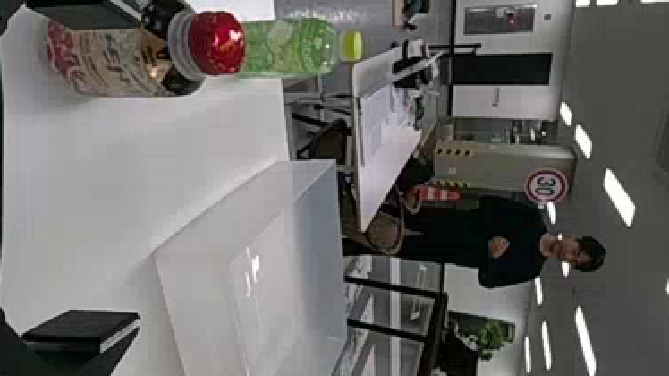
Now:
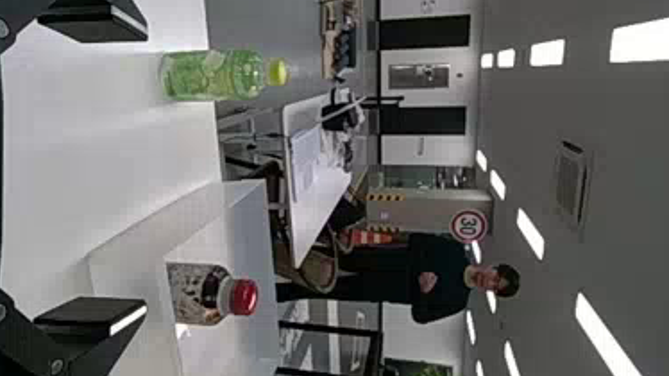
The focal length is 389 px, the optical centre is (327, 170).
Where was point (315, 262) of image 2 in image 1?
[381, 222]
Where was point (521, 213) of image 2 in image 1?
[609, 175]
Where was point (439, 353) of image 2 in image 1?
[502, 310]
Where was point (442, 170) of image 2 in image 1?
[519, 124]
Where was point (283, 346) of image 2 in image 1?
[346, 295]
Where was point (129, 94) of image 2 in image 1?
hidden
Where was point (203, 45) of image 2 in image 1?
[267, 14]
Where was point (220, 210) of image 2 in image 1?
[289, 201]
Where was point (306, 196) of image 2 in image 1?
[375, 159]
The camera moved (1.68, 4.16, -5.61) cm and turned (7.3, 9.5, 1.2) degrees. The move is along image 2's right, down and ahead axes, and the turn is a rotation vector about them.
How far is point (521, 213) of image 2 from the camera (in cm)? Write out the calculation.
Match in image 1: (609, 175)
Lens distortion: small
With the camera's turn undone = (609, 175) rotated by (-7.3, -9.5, -1.2) degrees = (523, 217)
Parallax in y = 217 - 213 = 4 px, too small to triangulate
Depth by eye ~ 563.6 cm
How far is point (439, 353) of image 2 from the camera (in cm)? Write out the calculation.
Match in image 1: (502, 310)
Lens distortion: small
With the camera's turn undone = (502, 310) rotated by (-7.3, -9.5, -1.2) degrees = (440, 355)
Parallax in y = 355 - 353 = 2 px, too small to triangulate
Depth by eye ~ 996.3 cm
